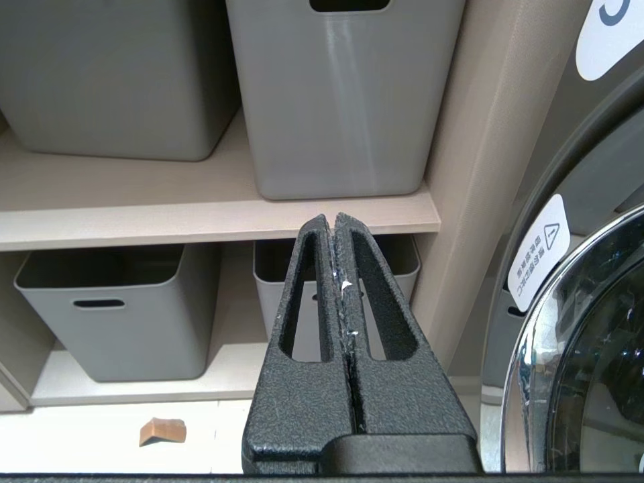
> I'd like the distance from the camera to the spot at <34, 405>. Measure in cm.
Roughly 81.4 cm from the viewpoint.
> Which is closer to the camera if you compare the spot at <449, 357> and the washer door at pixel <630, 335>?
That would be the washer door at pixel <630, 335>.
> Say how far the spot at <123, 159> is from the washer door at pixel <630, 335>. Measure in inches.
About 26.8 in.
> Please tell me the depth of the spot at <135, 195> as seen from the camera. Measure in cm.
Approximately 61.6 cm.
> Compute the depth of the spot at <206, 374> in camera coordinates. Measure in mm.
Maybe 855 mm.
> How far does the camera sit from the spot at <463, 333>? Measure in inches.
It's 25.1 in away.
